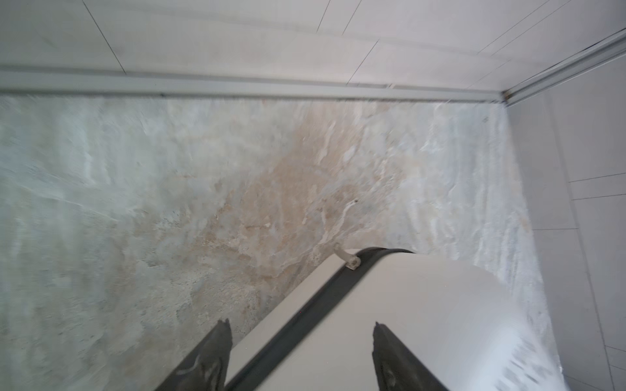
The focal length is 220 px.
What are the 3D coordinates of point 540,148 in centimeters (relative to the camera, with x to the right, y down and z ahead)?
(58.9, -13.8, 54.3)

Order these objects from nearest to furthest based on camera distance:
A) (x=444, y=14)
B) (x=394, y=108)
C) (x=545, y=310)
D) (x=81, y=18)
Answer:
(x=81, y=18)
(x=444, y=14)
(x=394, y=108)
(x=545, y=310)

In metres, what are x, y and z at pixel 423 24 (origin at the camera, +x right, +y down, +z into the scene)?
(0.160, -0.228, 0.291)

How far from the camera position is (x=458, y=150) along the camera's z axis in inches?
17.46

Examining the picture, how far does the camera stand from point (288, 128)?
30.9 cm

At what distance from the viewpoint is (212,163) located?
26.8cm

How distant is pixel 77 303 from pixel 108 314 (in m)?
0.03

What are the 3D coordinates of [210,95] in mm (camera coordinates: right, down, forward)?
(-116, -131, 274)

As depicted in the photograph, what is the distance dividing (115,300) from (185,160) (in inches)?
6.07

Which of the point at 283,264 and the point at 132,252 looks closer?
the point at 132,252

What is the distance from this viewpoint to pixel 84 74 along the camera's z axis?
0.23m

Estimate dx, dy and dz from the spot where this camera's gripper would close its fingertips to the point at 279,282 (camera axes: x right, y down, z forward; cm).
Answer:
(-2.9, 4.0, 19.2)

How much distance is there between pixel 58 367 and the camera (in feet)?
0.67

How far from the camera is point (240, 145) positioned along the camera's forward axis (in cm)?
28.2

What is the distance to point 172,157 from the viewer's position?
253 mm

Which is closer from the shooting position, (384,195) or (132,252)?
(132,252)

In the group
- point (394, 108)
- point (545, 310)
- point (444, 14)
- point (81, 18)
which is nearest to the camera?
point (81, 18)

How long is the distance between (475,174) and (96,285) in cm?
63.0

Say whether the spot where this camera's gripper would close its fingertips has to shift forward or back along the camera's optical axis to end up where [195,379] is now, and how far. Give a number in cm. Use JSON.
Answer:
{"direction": "back", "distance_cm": 3.1}

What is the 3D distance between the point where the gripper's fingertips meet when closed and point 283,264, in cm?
19.8

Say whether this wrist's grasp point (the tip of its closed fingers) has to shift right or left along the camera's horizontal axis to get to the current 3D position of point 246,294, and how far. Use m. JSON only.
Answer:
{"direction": "left", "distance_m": 0.068}

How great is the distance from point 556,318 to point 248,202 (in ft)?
2.58

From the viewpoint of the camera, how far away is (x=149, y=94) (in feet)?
0.82

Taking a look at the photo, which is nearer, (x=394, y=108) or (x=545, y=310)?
(x=394, y=108)

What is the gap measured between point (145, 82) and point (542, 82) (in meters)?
0.80

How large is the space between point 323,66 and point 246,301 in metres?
0.32

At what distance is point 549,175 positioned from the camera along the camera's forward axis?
1.756ft
